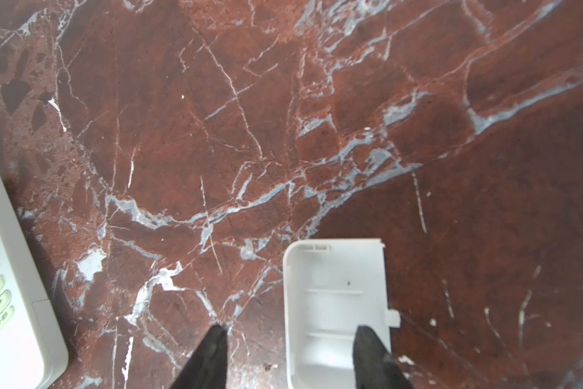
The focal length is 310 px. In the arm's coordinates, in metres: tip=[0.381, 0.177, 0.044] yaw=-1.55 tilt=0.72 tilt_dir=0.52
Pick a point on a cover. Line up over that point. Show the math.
Cover: pixel (333, 291)
Spot straight below the gripper: (308, 314)
Gap right in the image ≈ 0.010 m
Gap up in the image ≈ 0.009 m
Image right, in the arm's axes = (cos(yaw), sin(yaw)) = (cos(-1.55), sin(-1.55)) = (0.021, -1.000)
Image up, in the arm's axes = (-sin(yaw), cos(yaw)) = (1.000, 0.021)
Move = gap right · image right + gap up · image up = 0.010 · (0.021, -1.000) + 0.009 · (1.000, 0.021) = (0.009, -0.010) m
New position = tip + move = (0.381, 0.177) + (0.009, -0.010) = (0.390, 0.167) m
Distance to move = √(0.009² + (-0.010)²) = 0.013 m
Lined up before the move (within 0.02 m)? 0.013 < 0.02, so yes
